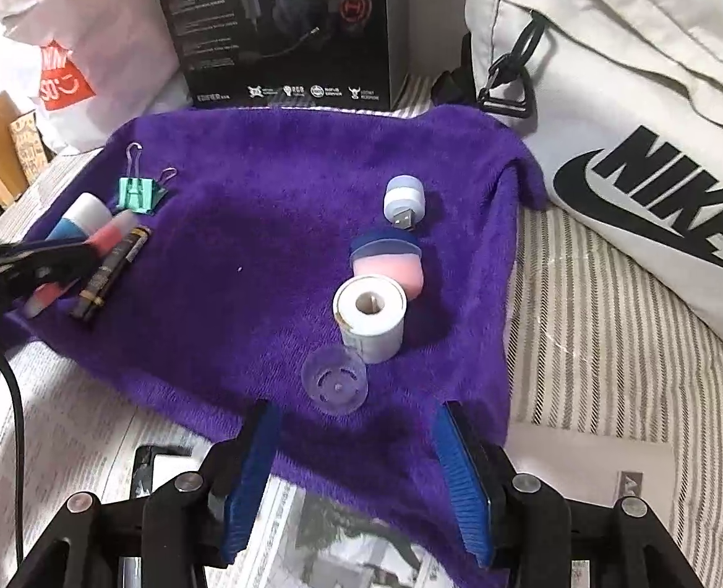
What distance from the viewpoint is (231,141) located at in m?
0.270

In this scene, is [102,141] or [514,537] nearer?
[514,537]

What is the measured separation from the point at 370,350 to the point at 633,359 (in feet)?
0.478

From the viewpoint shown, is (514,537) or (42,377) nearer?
(514,537)

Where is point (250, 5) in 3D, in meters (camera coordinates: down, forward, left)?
(-0.242, 0.240, 0.091)

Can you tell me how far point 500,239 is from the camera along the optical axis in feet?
0.575

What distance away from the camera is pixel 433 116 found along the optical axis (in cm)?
23.5

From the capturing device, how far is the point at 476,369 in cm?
13.7

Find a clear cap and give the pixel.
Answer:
[336, 382]

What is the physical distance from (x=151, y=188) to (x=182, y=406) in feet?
0.611

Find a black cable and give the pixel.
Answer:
(12,386)

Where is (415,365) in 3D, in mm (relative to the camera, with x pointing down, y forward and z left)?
(33, 172, -25)

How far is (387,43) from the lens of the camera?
0.831ft

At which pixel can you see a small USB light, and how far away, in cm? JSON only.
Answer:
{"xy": [404, 197], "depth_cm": 20.4}

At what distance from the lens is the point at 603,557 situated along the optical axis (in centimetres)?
5.6

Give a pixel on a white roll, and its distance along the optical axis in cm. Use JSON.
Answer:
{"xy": [369, 315], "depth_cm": 15.4}

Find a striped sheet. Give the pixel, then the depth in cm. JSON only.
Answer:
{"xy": [627, 356], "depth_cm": 16.9}

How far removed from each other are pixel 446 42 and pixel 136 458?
416 millimetres

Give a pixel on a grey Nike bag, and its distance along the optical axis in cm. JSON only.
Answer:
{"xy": [658, 138], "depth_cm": 13.3}

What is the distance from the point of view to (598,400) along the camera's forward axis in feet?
0.516

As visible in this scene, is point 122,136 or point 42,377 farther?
point 122,136

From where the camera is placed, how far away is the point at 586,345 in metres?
0.176

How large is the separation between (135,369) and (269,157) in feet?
0.600
